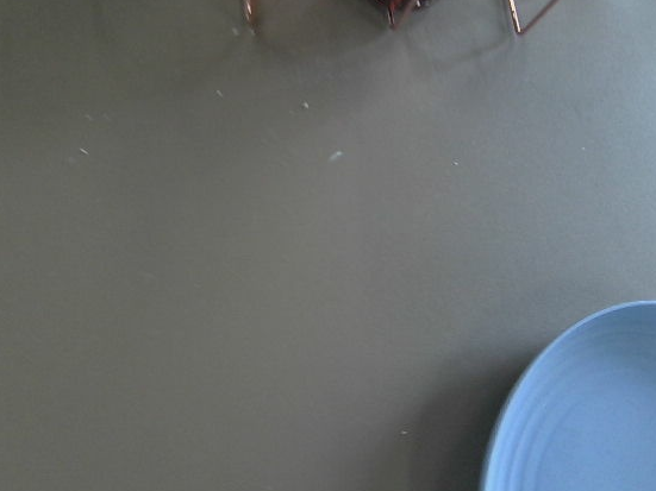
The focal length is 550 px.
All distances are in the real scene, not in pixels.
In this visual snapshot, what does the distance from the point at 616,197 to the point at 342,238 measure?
0.184m

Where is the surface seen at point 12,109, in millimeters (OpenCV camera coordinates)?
(-159, -69, 280)

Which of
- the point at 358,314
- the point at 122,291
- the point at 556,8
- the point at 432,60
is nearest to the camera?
the point at 122,291

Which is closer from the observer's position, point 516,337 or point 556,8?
point 516,337

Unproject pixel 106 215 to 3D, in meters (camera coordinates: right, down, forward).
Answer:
(-0.111, -0.015, 0.280)

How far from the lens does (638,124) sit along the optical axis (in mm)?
368

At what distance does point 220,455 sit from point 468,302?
6.09 inches

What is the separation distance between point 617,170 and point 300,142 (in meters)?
0.208

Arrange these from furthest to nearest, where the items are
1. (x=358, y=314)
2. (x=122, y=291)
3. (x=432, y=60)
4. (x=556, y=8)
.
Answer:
(x=556, y=8) > (x=432, y=60) > (x=358, y=314) > (x=122, y=291)

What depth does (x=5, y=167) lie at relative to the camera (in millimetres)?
274

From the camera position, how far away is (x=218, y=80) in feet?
1.012

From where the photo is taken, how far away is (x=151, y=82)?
300mm

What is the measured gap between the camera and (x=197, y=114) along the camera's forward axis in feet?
0.989

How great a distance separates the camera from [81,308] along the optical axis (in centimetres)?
26.8

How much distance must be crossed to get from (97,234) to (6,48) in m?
0.110

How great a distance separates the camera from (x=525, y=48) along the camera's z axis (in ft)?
1.184

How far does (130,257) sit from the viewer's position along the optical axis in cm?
27.8

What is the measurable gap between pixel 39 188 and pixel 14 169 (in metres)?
0.015

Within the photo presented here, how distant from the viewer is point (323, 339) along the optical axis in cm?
29.1

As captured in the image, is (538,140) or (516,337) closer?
(516,337)

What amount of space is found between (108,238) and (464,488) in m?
0.223

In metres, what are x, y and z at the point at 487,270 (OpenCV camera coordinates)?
(0.093, 0.015, 0.320)

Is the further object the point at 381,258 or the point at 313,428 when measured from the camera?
the point at 381,258
